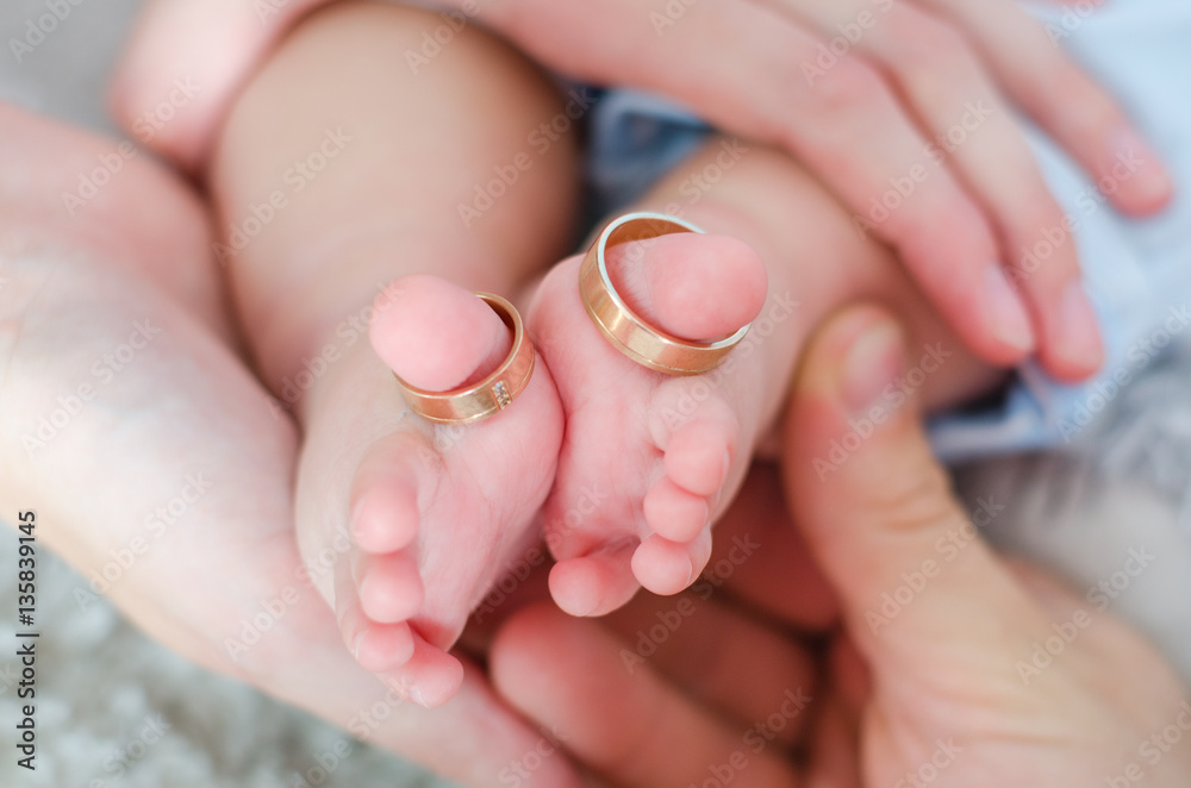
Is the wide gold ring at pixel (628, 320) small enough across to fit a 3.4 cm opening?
Yes
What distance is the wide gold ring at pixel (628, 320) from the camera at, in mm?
140 mm
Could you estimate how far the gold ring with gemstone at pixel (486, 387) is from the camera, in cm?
13.4 cm
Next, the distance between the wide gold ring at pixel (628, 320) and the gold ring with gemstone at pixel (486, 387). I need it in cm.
1.9 cm
